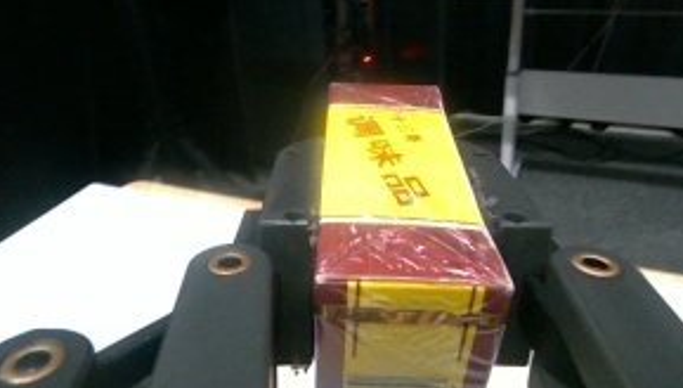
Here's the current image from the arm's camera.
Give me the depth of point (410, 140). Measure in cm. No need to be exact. About 10 centimeters.
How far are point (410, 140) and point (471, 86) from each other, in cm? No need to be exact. About 201 centimeters.
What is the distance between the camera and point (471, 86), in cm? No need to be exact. About 201 centimeters.
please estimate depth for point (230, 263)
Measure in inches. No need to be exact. About 3 inches.
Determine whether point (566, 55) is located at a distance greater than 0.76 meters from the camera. Yep.
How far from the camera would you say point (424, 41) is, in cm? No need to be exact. About 206 centimeters.
